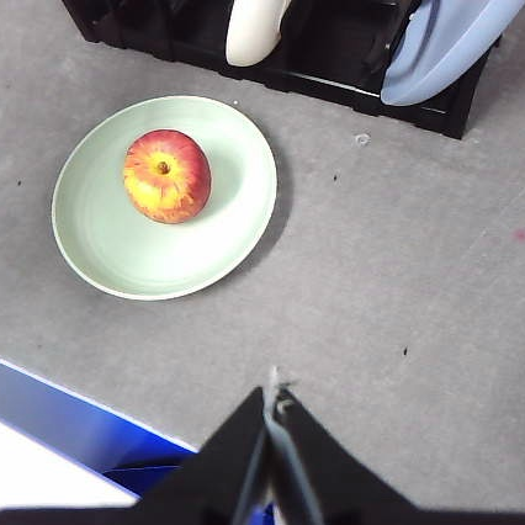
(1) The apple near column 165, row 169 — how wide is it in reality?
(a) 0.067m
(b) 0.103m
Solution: (a) 0.067m
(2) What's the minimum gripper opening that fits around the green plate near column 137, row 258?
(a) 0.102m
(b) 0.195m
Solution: (b) 0.195m
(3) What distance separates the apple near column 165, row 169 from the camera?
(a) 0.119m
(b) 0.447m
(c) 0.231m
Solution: (b) 0.447m
